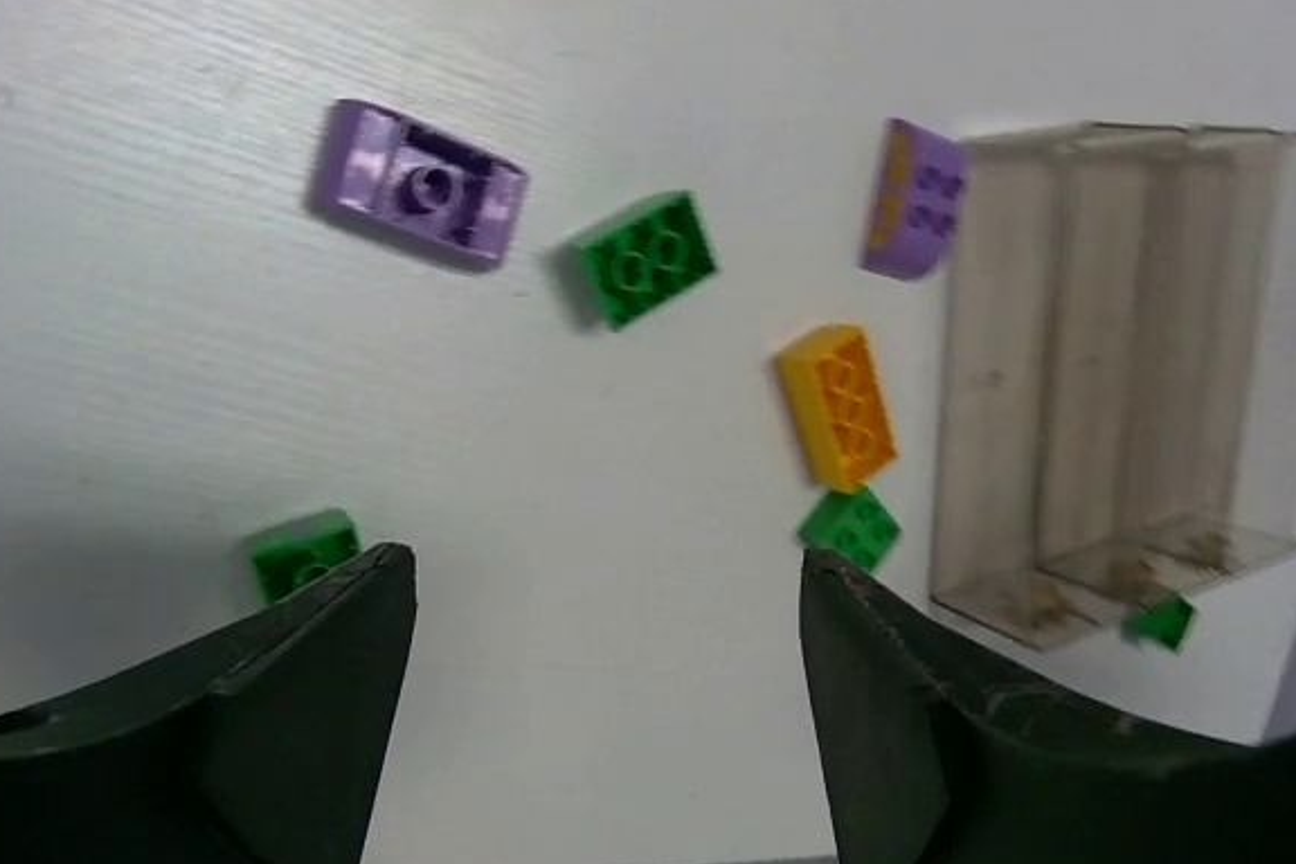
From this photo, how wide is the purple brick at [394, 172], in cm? 3.4 cm
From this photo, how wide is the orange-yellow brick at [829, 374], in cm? 3.8 cm
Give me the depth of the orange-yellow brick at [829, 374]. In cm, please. 35.9 cm
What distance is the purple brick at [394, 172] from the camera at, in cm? 26.2 cm
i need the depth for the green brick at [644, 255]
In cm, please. 30.7 cm
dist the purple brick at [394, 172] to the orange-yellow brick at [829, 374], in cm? 18.6 cm
